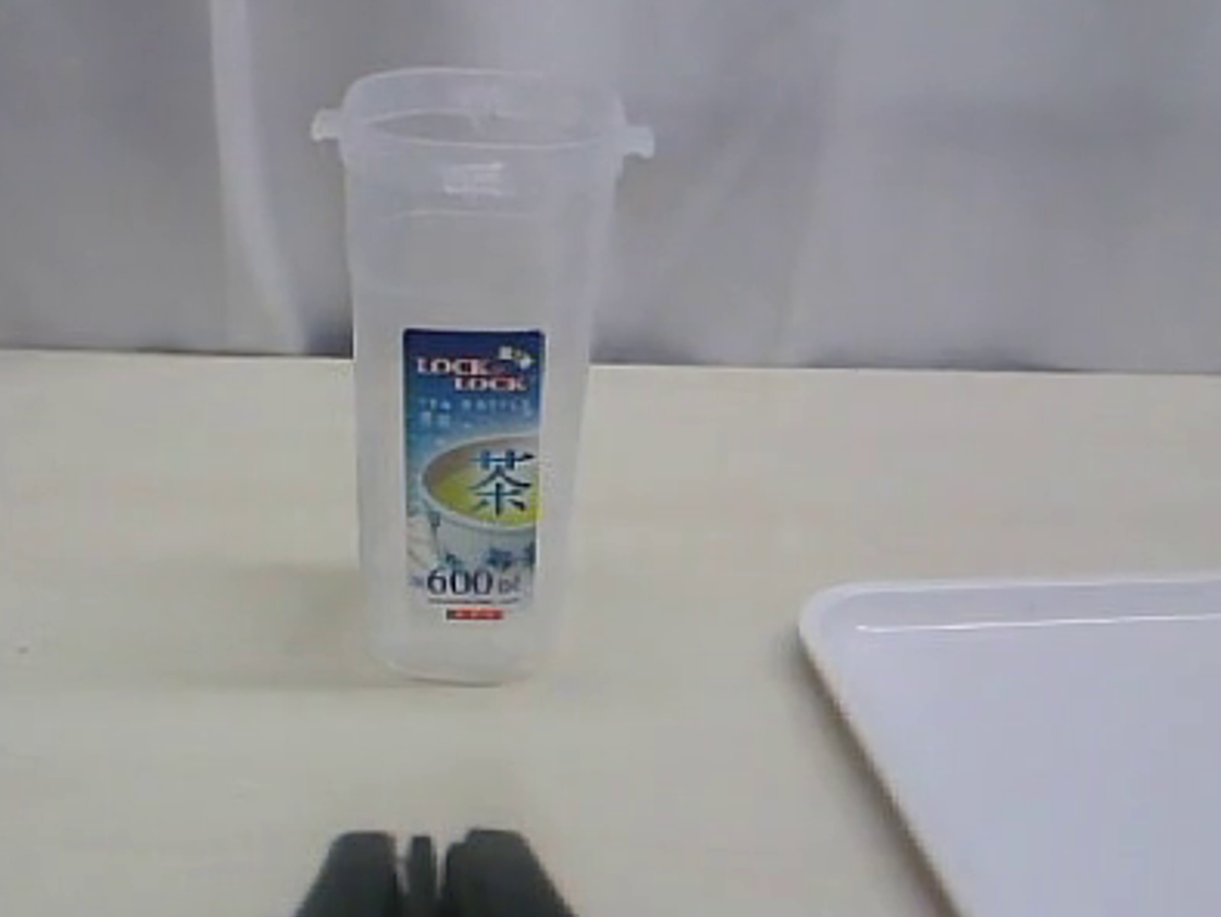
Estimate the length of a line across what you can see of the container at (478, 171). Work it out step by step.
Actual size ≈ 17.6 cm
Edge pixels: (380, 656), (495, 72)
Size in the image = √((495 - 380)² + (656 - 72)²) = 595 px
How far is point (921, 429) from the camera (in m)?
0.639
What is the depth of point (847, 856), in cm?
40.8
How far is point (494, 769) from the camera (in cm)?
43.6
